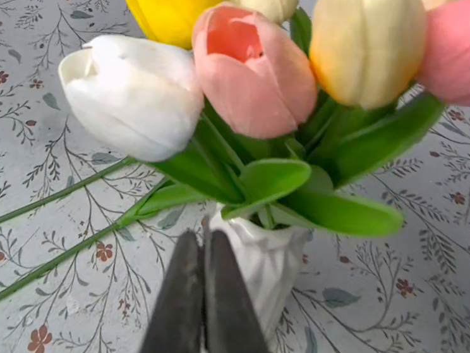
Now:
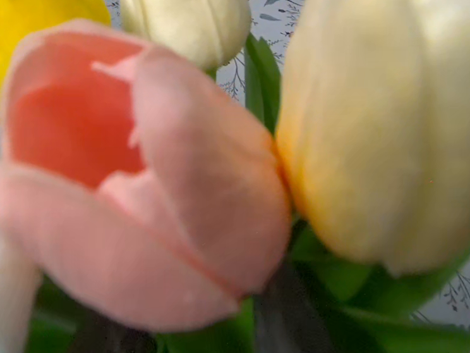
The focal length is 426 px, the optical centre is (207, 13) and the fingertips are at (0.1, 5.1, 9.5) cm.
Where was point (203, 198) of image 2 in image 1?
[283, 67]
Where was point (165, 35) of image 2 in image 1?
[251, 4]
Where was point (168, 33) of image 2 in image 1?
[252, 3]
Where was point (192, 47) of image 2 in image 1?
[266, 11]
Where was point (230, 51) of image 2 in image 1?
[287, 13]
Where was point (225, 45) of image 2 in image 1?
[284, 9]
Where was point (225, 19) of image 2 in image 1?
out of view
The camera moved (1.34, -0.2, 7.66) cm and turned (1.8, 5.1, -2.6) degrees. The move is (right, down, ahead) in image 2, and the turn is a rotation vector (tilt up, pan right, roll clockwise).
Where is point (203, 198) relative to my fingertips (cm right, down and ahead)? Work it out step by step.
Match in image 1: (283, 67)
Lens distortion: small
With the camera's turn undone = (283, 67) rotated by (-1.8, -5.1, 2.6) degrees = (242, 82)
Parallax in y = 82 - 198 = -116 px
Pixels from centre = 82 - 13 = 69 px
Depth = (focal length × move down - pixels from centre × move ahead) / parallax = (426 × (-0.2) - 69 × 7.66) / (-116) = (-85.2 - 528.54) / (-116) = -613.74 / (-116) = 5.3 cm
Right of the camera ≈ 0.0 cm
Down from the camera ≈ 2.1 cm
Offset = (right, down, depth) - fingertips = (0.0, 2.1, 5.3) - (0.1, 5.1, 9.5) = (-0.1, -3.0, -4.2) cm
If I closed now, would that point be between the fingertips? no
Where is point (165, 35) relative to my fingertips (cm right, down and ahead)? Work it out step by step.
Match in image 1: (251, 4)
Lens distortion: small
With the camera's turn undone = (251, 4) rotated by (-1.8, -5.1, 2.6) degrees = (213, 19)
Parallax in x = 213 - 165 = 48 px
Pixels from centre = 213 - 207 = 6 px
Depth = (focal length × move right - pixels from centre × move ahead) / parallax = (426 × 1.34 - 6 × 7.66) / 48 = (570.84 - 45.96) / 48 = 524.88 / 48 = 10.9 cm
Right of the camera = (x - centre x) × depth / focal length = (165 - 207) × 10.9 / 426 = -1.1 cm
Down from the camera = (y - centre y) × depth / focal length = (35 - 13) × 10.9 / 426 = 0.6 cm
Offset = (right, down, depth) - fingertips = (-1.1, 0.6, 10.9) - (0.1, 5.1, 9.5) = (-1.2, -4.5, 1.4) cm
If I closed now, would that point be between the fingertips? no
